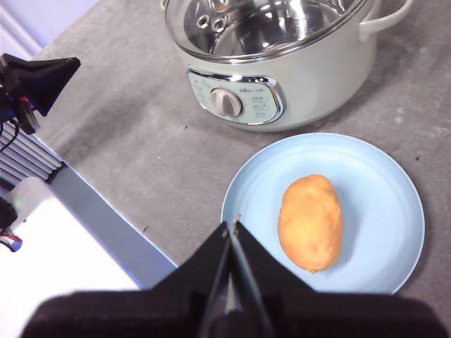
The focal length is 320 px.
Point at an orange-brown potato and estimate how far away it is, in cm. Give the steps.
Location: (311, 220)
Edges: (310, 175), (310, 271)
Size in pixels = 271 - 175 = 96 px
Actual size ≈ 9.2 cm
Depth = focal length · actual size / size in pixels = 320 · 9.2 / 96 = 30.7 cm
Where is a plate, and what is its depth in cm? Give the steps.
Location: (378, 195)
Edges: (259, 152), (413, 269)
Size in pixels = √((413 - 259)² + (269 - 152)²) = 193 px
Actual size ≈ 19.7 cm
Depth = focal length · actual size / size in pixels = 320 · 19.7 / 193 = 32.7 cm
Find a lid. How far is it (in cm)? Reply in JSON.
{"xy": [218, 31], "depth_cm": 46.0}
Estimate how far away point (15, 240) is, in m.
0.456
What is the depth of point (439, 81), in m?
0.389
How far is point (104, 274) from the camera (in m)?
0.391
